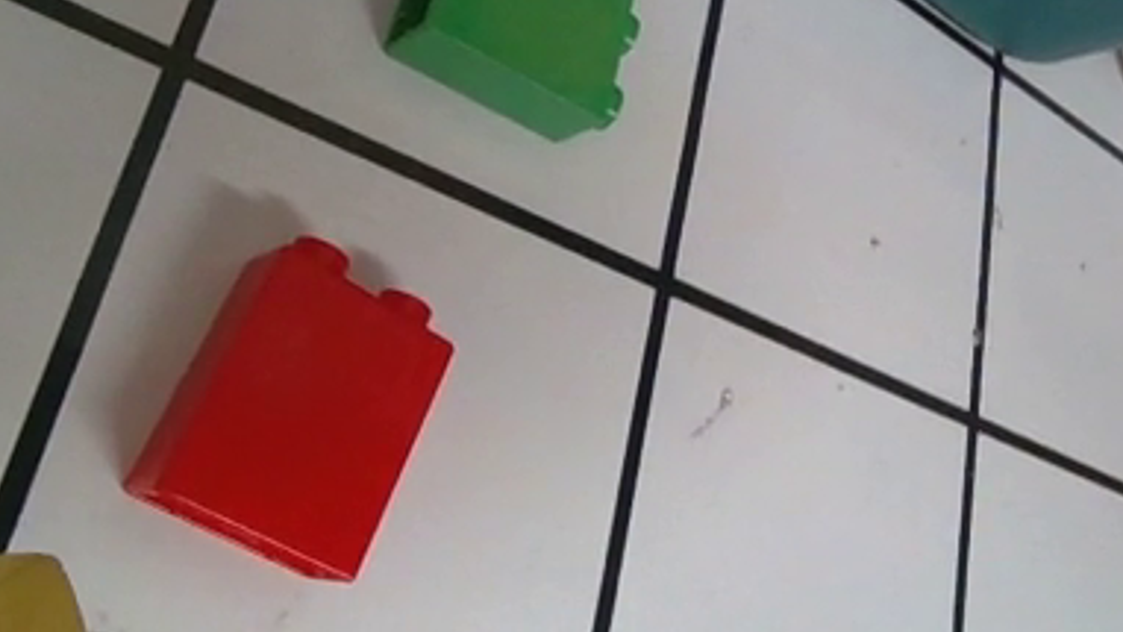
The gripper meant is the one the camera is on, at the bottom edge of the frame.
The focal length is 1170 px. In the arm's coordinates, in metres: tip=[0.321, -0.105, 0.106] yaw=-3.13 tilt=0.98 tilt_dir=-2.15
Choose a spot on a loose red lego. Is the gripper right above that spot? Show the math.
Loose red lego: at (289, 410)
Where the gripper would land: (211, 585)
Error right in the picture ≈ 0.002 m
Error up in the picture ≈ 0.023 m
Picture right, in the arm's axes = (cos(yaw), sin(yaw)) = (cos(-3.13), sin(-3.13)) = (-1.000, -0.012)
Picture up, in the arm's axes = (-sin(yaw), cos(yaw)) = (0.012, -1.000)
Move = error right · picture right + error up · picture up = 0.002 · (-1.000, -0.012) + 0.023 · (0.012, -1.000) = (-0.002, -0.023) m
Target = tip + move = (0.321, -0.105) + (-0.002, -0.023) = (0.319, -0.128) m
Length of the move = √((-0.002)² + (-0.023)²) = 0.023 m
Lined up (within 0.02 m)? 0.023 ≥ 0.02, so no
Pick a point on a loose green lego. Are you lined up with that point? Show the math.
Loose green lego: at (515, 10)
Where the gripper would land: (211, 585)
Error right in the picture ≈ 0.036 m
Error up in the picture ≈ 0.095 m
Picture right, in the arm's axes = (cos(yaw), sin(yaw)) = (cos(-3.13), sin(-3.13)) = (-1.000, -0.012)
Picture up, in the arm's axes = (-sin(yaw), cos(yaw)) = (0.012, -1.000)
Move = error right · picture right + error up · picture up = 0.036 · (-1.000, -0.012) + 0.095 · (0.012, -1.000) = (-0.035, -0.095) m
Target = tip + move = (0.321, -0.105) + (-0.035, -0.095) = (0.286, -0.200) m
Length of the move = √((-0.035)² + (-0.095)²) = 0.101 m
Lined up (within 0.02 m)? 0.101 ≥ 0.02, so no
